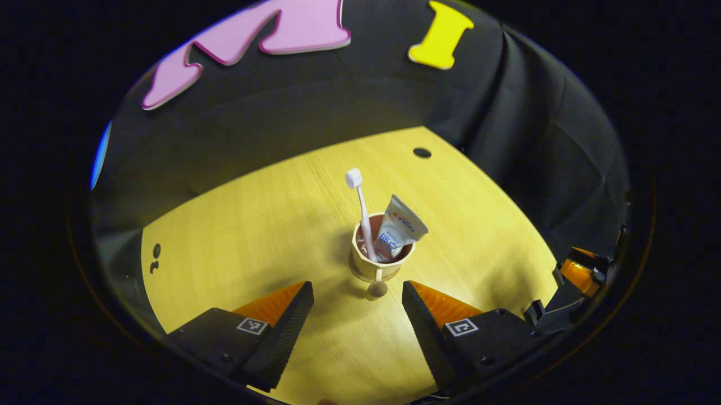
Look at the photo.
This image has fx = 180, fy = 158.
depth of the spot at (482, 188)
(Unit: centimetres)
About 41.2 centimetres.
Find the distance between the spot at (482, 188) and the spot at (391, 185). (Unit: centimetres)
About 26.8 centimetres.
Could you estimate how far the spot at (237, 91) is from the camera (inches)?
About 6.9 inches.
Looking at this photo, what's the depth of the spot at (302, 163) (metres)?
About 0.421 metres.
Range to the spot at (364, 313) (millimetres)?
About 233 millimetres.
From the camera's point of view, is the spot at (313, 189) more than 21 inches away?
No.
